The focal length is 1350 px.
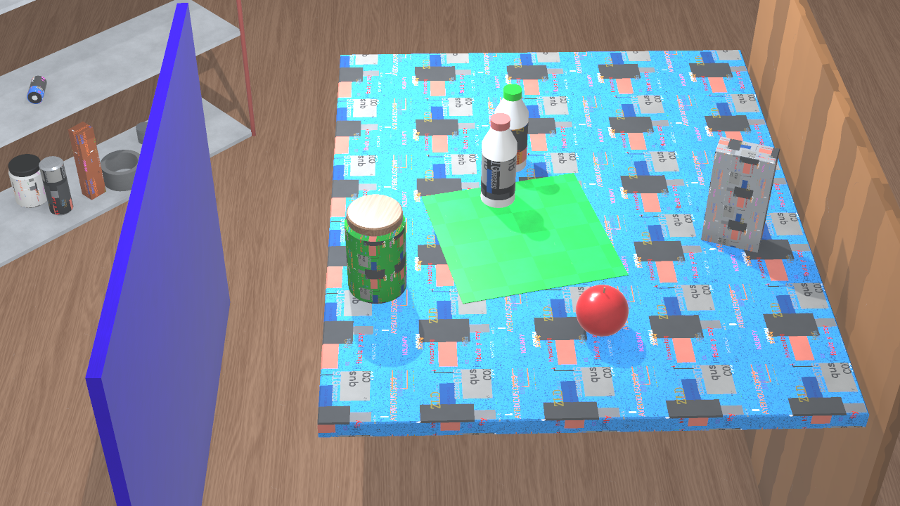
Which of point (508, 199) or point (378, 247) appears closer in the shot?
point (378, 247)

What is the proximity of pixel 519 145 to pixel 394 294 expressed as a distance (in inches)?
14.52

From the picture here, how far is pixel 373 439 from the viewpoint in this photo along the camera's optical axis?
2576 millimetres

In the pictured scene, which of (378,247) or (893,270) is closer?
(893,270)

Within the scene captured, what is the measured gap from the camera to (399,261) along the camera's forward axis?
75.47 inches

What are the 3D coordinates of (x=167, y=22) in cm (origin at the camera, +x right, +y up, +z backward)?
(-66.0, 54.0, -315.8)

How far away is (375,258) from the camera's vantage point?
6.206 feet

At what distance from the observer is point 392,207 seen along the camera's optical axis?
1.896 metres

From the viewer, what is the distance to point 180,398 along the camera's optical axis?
88.76 inches

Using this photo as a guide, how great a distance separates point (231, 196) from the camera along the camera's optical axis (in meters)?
3.140

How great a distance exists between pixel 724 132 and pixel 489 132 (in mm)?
462

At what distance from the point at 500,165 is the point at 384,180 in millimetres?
213

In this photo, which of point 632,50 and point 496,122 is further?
point 632,50

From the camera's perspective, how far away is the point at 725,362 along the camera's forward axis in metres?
1.868

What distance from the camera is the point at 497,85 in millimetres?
2386

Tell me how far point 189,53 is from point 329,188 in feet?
2.663

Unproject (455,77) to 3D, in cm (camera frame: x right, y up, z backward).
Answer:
(0.9, 31.2, -240.4)
